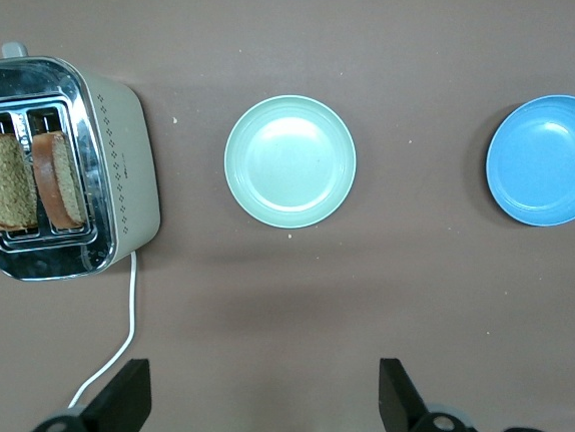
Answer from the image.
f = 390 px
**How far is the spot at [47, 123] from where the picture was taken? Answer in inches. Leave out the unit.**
17.4

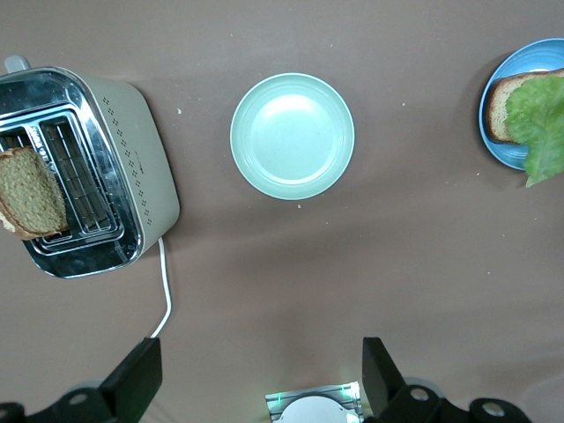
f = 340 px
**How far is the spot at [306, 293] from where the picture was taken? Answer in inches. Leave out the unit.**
25.5

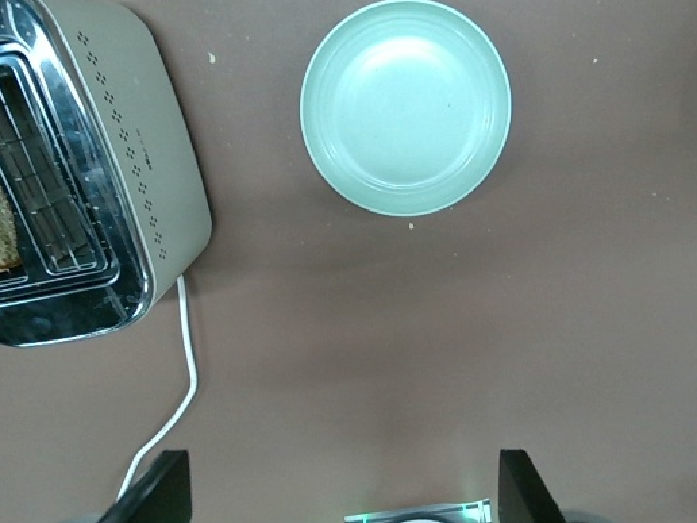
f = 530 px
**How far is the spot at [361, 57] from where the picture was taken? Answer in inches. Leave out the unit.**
19.2

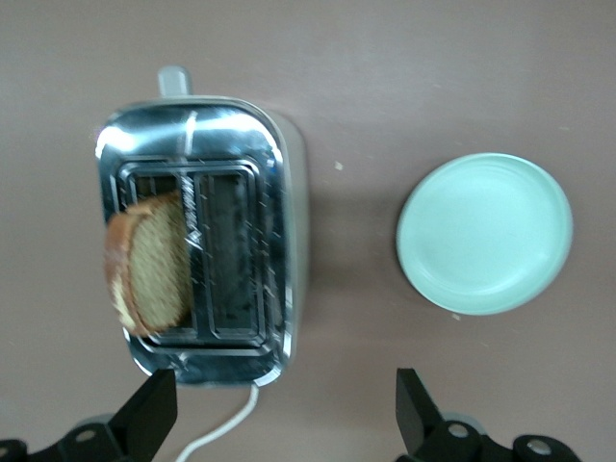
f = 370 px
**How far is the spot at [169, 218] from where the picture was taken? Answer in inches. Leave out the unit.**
12.0

